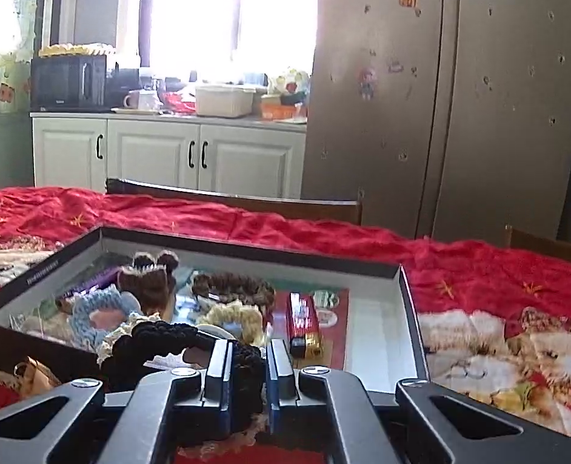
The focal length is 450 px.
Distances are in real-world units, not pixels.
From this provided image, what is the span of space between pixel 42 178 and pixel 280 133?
1221 mm

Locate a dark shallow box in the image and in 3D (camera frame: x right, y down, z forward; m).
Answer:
[381,272], at (0.093, 0.039, 0.431)

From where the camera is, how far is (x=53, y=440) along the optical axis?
6.0 centimetres

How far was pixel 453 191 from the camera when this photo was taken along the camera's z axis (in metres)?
1.387

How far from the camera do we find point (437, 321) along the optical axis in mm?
397

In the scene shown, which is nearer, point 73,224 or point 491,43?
point 73,224

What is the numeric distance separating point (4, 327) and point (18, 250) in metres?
0.247

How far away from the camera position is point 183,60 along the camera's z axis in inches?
87.18

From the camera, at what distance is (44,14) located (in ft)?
6.557

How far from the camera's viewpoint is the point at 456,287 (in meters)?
0.479

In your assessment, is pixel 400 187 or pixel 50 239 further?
pixel 400 187

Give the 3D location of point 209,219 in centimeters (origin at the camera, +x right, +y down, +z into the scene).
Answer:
(-10.2, -1.7, 60.4)

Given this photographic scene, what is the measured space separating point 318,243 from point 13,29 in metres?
2.135

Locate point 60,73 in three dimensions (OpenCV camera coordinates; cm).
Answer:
(-105.1, -76.1, 186.0)

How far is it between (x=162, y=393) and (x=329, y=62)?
137.9 centimetres

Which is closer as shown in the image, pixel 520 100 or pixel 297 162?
pixel 520 100

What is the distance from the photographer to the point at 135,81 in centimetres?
206.8

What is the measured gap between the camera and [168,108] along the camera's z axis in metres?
1.926
